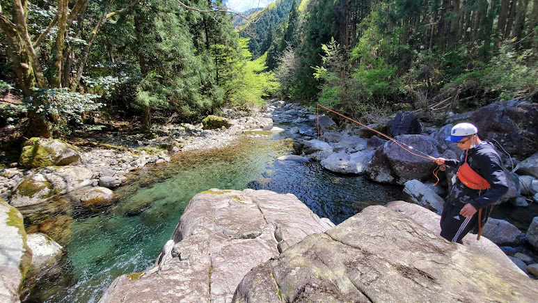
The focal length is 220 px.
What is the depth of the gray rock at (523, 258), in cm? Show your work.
Opposite edges: (515, 253), (533, 263)
True size ≈ 33.1 cm
Size in pixels = √((533 - 515)² + (263 - 253)²) = 21 px
Distance from the camera = focal length · true size / size in pixels = 220 · 33.1 / 21 = 346.8 cm
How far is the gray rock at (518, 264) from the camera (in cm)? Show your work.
Opposite edges: (507, 256), (527, 273)
True size ≈ 41.0 cm
Size in pixels = √((527 - 507)² + (273 - 256)²) = 26 px
Distance from the camera = focal length · true size / size in pixels = 220 · 41.0 / 26 = 346.9 cm
